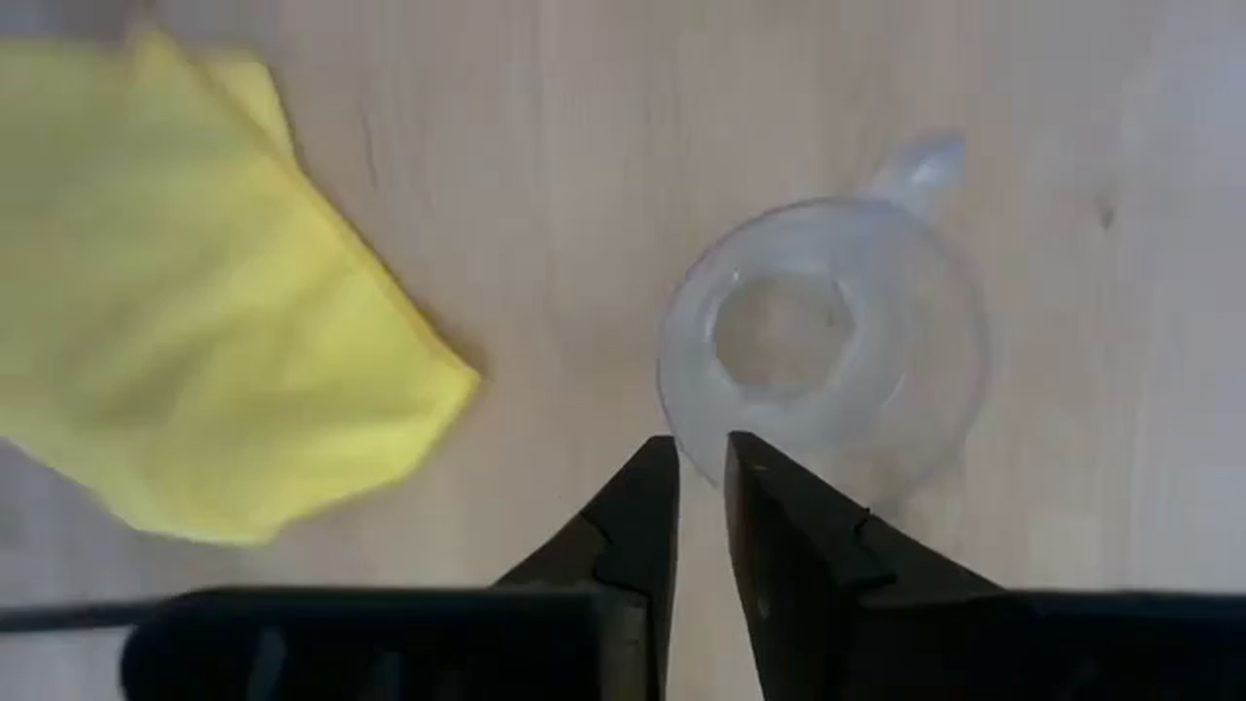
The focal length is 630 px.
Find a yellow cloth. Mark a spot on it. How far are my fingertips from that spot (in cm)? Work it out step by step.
Where the fingertips would meet: pixel (686, 466), depth ≈ 11.0 cm
Yellow cloth: pixel (195, 310), depth ≈ 21.8 cm
Forward = object depth − fingertip depth = 21.8 − 11.0 = 10.8 cm
Right of the fingertips ≈ -16.1 cm
Down from the fingertips ≈ -3.5 cm
Total distance = √(forward² + right² + down²) = √(10.8² + (-16.1)² + (-3.5)²) = 19.7 cm
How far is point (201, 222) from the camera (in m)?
0.22
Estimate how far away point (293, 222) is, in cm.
22.3
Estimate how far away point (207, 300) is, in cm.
21.9
